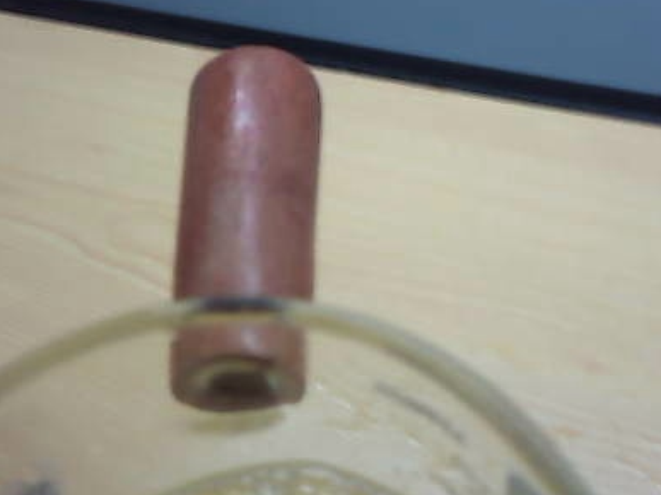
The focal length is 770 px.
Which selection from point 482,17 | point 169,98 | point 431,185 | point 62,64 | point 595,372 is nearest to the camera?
point 595,372

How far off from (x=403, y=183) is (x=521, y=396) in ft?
0.513

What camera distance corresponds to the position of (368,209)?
44.3cm

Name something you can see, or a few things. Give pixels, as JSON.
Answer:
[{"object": "matt reddish-brown knob", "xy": [245, 226]}]

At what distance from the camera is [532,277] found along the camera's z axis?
391 mm

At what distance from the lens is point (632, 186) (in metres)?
0.429

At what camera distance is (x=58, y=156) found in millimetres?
515

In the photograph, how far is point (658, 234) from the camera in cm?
40.2

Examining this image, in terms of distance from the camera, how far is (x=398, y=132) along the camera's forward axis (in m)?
0.492

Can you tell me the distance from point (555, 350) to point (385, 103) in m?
0.223

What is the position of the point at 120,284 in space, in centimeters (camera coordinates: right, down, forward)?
(-11.2, 1.9, 42.4)

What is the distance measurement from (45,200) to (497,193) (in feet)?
0.899

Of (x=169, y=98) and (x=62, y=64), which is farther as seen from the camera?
(x=62, y=64)

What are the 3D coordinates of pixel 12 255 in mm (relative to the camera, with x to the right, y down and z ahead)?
(-180, 4, 452)

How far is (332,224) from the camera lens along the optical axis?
43.7 centimetres

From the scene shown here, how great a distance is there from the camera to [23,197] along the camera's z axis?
0.489 metres

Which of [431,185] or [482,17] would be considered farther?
[482,17]

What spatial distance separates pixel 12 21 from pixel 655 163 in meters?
0.535
